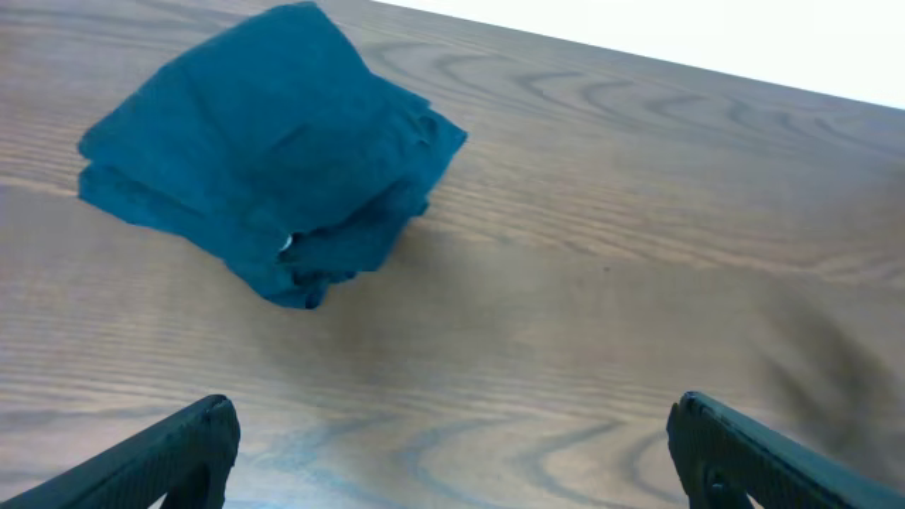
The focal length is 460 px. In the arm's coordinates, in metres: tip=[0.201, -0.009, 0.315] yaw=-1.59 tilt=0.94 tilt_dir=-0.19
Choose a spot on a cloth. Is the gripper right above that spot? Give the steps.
Cloth: pixel (269, 149)
Where the gripper would land: (365, 465)
Error right in the picture ≈ -0.111 m
Error up in the picture ≈ 0.253 m
Picture right, in the arm's axes = (cos(yaw), sin(yaw)) = (cos(-1.59), sin(-1.59)) = (-0.019, -1.000)
Picture up, in the arm's axes = (-sin(yaw), cos(yaw)) = (1.000, -0.019)
Move = error right * picture right + error up * picture up = -0.111 * (-0.019, -1.000) + 0.253 * (1.000, -0.019) = (0.255, 0.106) m
New position = tip + move = (0.201, -0.009) + (0.255, 0.106) = (0.456, 0.097) m
Distance to move = sqrt(0.255^2 + 0.106^2) = 0.276 m
Lined up (within 0.02 m)? 0.276 >= 0.02, so no
